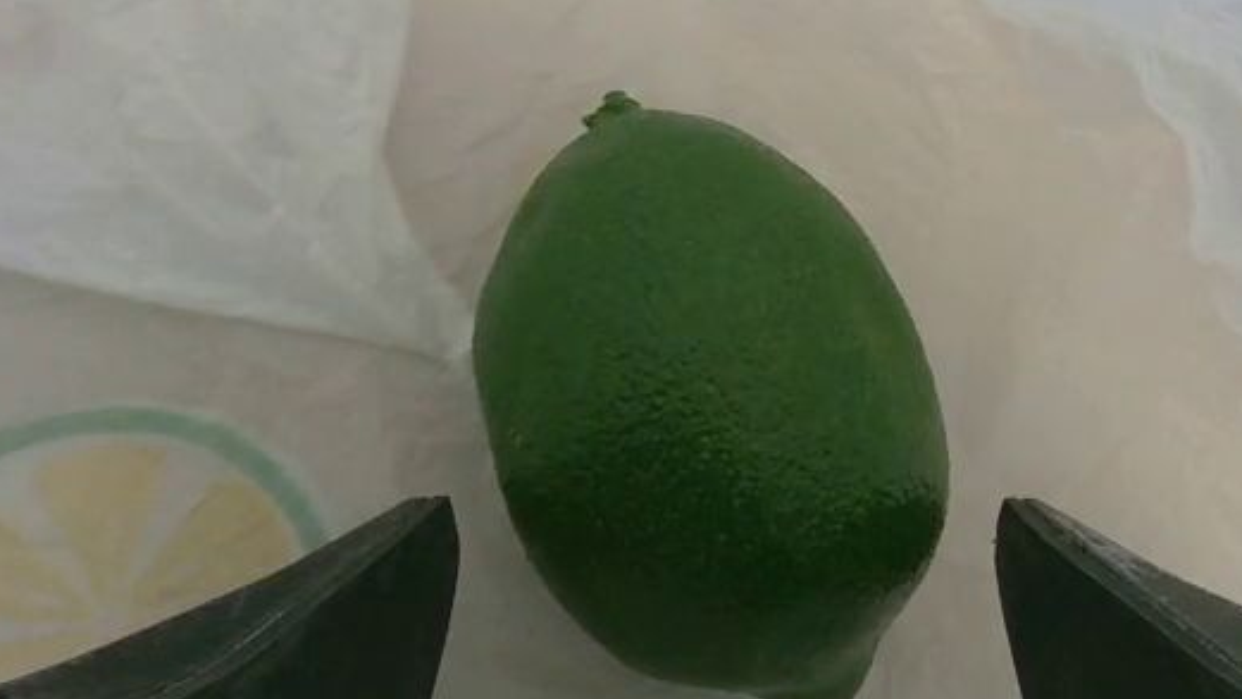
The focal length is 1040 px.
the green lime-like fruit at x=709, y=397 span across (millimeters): 73
